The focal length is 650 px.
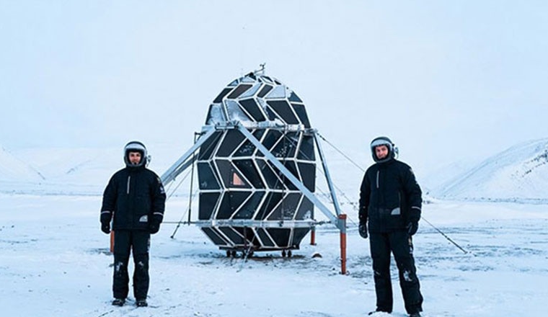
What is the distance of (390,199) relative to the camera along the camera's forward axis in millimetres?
7373

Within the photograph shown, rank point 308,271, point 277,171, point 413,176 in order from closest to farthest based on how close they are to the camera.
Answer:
point 413,176 → point 308,271 → point 277,171

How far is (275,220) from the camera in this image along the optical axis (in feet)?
48.7

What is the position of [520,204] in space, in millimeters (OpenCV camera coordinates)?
(17154, 3181, 45365)

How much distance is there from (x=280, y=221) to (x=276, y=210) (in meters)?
0.38

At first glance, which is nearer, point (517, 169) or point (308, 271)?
point (308, 271)

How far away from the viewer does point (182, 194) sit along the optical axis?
60.5 metres

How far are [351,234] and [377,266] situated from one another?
1695 cm

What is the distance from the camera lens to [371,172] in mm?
7611

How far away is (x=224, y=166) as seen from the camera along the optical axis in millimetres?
15025

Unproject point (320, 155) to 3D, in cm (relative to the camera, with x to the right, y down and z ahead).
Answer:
(108, -8, 1510)

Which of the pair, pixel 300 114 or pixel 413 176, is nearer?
pixel 413 176

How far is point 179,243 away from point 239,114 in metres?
5.92

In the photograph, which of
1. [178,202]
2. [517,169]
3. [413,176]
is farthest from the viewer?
[517,169]

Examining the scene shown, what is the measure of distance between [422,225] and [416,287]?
75.7 ft

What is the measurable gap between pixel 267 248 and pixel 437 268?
4.08m

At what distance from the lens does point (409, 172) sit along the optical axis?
7.42 metres

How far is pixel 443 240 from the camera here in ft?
65.2

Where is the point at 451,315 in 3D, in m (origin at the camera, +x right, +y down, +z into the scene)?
(2.02, 1.79, 7.41)

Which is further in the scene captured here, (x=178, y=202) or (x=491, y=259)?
(x=178, y=202)

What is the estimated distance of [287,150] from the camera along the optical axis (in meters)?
15.1

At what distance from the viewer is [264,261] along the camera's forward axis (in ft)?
47.5

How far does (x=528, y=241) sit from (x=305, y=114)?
27.3 ft
